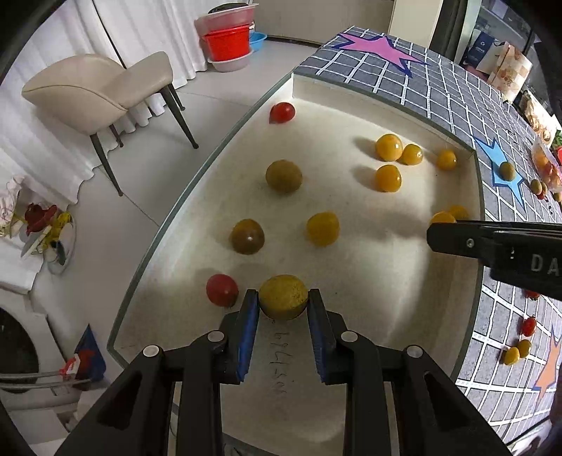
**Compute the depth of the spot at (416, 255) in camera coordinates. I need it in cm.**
It's about 13.9 centimetres away.

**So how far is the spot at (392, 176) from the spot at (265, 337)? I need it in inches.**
About 5.7 inches apart.

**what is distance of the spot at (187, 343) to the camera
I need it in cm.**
Somewhere near 12.3 centimetres.

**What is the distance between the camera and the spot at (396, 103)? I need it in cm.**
Roughly 15.6 centimetres from the viewpoint.

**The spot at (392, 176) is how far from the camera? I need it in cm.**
It's roughly 14.3 centimetres from the lens.

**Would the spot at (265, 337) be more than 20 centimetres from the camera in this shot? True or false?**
False.

